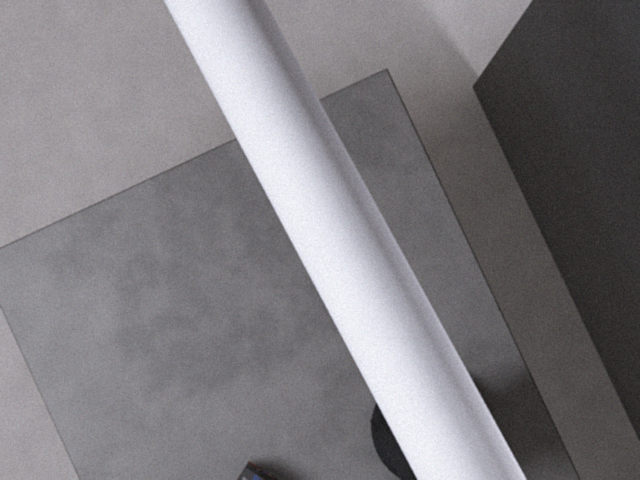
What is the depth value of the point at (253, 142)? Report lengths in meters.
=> ~1.33 m
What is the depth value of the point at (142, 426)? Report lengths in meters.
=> ~1.83 m
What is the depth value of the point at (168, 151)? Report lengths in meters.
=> ~2.72 m
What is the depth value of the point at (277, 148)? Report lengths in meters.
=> ~1.32 m
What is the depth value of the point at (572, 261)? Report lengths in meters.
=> ~2.53 m
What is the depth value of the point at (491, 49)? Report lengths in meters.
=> ~2.72 m
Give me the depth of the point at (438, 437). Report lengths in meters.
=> ~1.25 m
